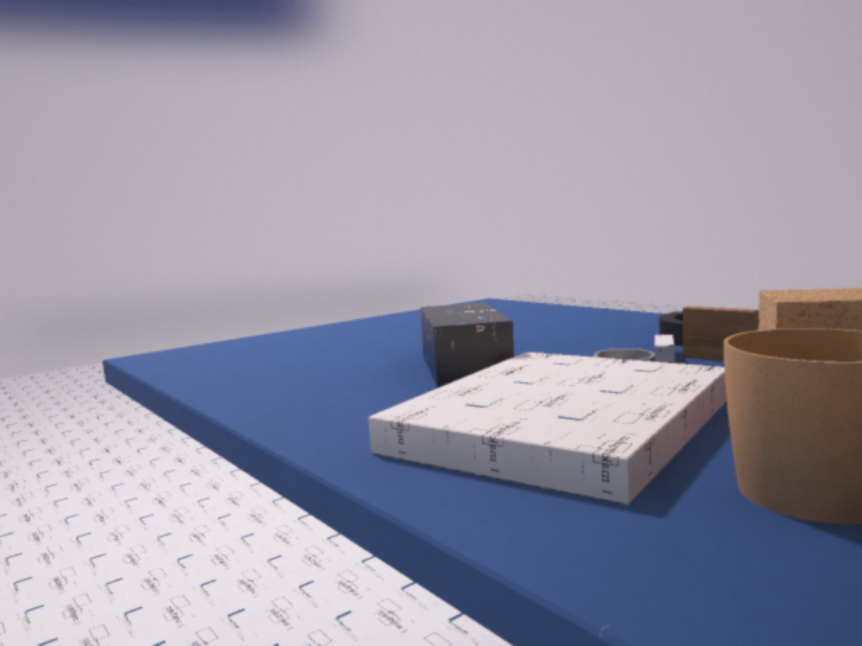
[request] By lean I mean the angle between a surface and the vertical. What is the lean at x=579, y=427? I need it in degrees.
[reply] 90 deg
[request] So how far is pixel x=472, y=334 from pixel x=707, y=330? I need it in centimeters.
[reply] 23.0 centimetres
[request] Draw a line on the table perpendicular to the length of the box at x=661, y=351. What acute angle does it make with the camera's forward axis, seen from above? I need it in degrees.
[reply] 73 deg
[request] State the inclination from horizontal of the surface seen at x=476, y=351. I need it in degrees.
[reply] 90 deg
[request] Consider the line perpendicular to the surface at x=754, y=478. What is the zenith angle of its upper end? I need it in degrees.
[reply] 82 deg
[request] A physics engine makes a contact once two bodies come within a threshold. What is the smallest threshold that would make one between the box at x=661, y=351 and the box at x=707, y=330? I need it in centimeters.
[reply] 0.8 centimetres
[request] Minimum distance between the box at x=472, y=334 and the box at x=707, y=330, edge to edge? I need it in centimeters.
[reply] 17.6 centimetres
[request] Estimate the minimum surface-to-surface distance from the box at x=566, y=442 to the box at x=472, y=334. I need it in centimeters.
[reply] 0.4 centimetres
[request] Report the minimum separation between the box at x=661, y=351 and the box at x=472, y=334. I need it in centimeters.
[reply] 14.2 centimetres
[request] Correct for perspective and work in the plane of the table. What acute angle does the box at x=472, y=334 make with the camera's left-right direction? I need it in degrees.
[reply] 84 deg
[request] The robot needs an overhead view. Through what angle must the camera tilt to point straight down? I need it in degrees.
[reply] 81 deg
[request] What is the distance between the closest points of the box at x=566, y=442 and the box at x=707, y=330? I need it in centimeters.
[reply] 12.4 centimetres
